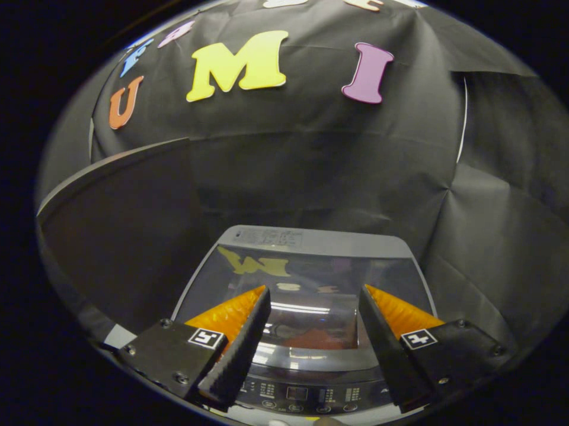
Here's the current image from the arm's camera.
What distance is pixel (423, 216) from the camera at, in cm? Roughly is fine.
Around 52 centimetres
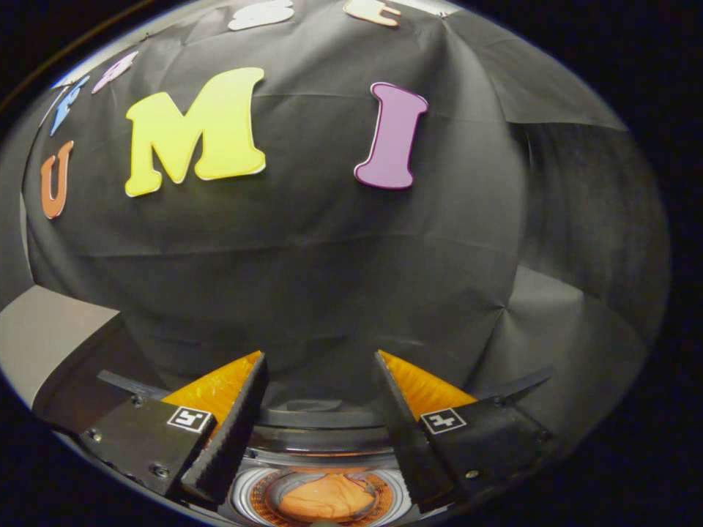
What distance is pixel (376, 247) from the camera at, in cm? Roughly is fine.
Around 53 centimetres
